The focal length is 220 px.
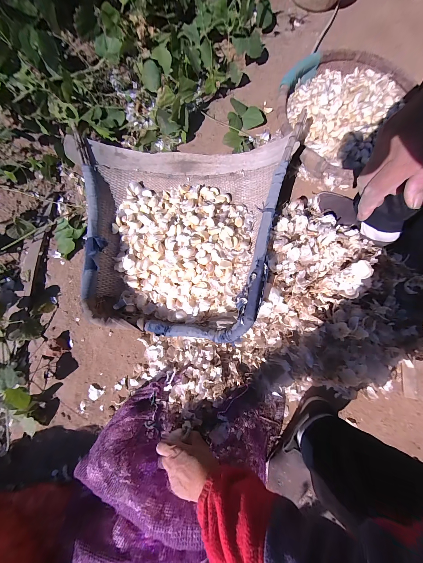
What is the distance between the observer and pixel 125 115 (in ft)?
2.259

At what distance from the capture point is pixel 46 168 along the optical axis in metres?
0.632

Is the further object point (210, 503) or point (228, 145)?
point (228, 145)

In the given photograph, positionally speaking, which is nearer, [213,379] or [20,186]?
[213,379]

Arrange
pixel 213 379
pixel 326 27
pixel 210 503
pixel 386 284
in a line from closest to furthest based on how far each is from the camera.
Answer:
pixel 210 503
pixel 213 379
pixel 386 284
pixel 326 27

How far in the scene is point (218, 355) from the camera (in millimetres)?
517

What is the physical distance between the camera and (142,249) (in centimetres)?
58.3

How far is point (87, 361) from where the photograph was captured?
0.576m

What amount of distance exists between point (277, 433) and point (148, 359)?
13.90 inches

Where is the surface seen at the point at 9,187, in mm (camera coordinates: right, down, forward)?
(-586, -272, 641)

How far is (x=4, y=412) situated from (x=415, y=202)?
2.918 ft

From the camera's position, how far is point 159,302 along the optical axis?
539 mm

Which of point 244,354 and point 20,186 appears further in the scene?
point 20,186

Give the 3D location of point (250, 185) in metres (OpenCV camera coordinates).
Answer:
(0.110, -0.267, 0.613)

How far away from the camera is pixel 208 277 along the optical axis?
0.526 metres

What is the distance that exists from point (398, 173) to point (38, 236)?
0.786m

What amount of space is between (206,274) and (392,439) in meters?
0.574

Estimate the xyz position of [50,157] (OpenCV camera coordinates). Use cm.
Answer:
(-46.0, -35.6, 63.2)

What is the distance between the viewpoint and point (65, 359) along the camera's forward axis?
1.902ft

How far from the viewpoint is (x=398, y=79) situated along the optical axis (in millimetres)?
643

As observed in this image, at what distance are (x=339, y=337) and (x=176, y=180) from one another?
1.956 feet

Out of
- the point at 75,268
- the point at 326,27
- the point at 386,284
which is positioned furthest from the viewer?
the point at 326,27

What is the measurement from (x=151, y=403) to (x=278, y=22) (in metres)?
1.287
